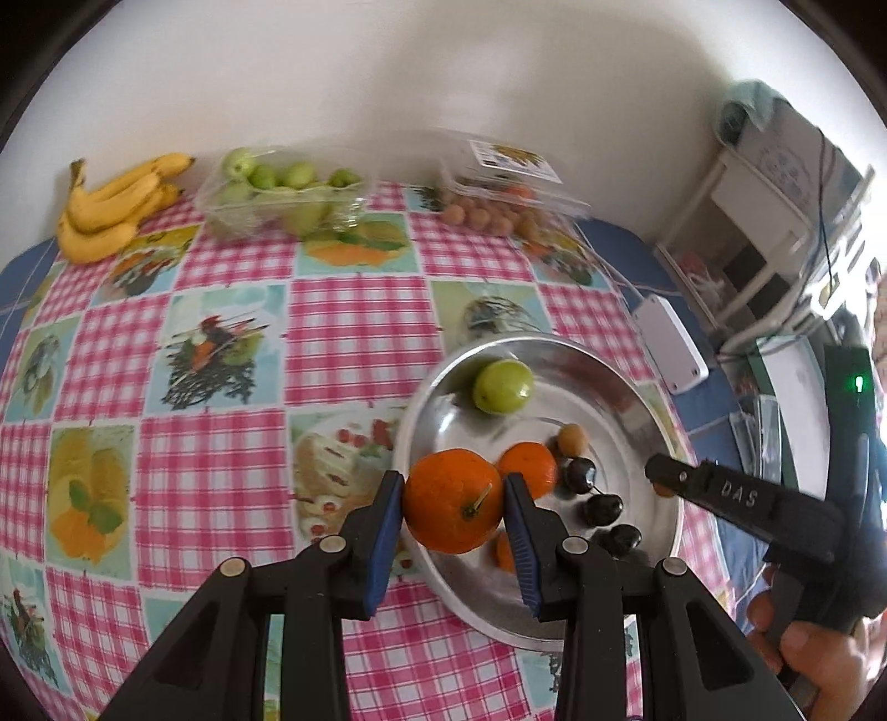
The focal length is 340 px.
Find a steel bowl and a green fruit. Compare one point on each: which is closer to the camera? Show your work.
Steel bowl: pixel (577, 389), depth ≈ 28.7 cm
Green fruit: pixel (503, 386), depth ≈ 23.6 cm
Compare the depths: 23.6 < 28.7
Closer: green fruit
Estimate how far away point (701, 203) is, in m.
0.444
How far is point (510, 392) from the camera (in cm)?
23.7
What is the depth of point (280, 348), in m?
0.240
